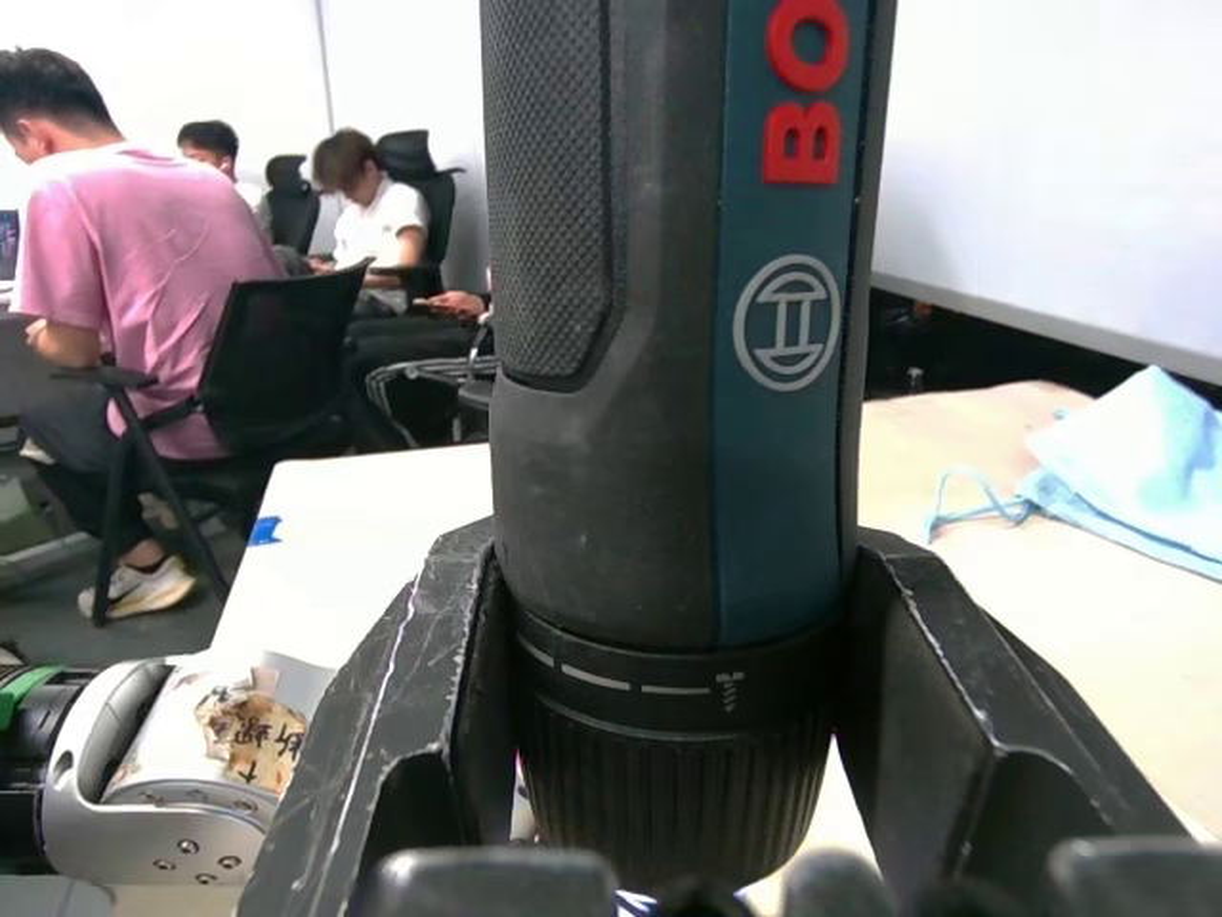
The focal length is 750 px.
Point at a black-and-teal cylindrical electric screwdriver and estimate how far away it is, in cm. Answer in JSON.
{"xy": [684, 148], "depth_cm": 5.7}
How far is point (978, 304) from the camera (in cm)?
95.9
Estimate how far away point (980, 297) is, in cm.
95.6
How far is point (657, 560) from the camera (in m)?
0.066
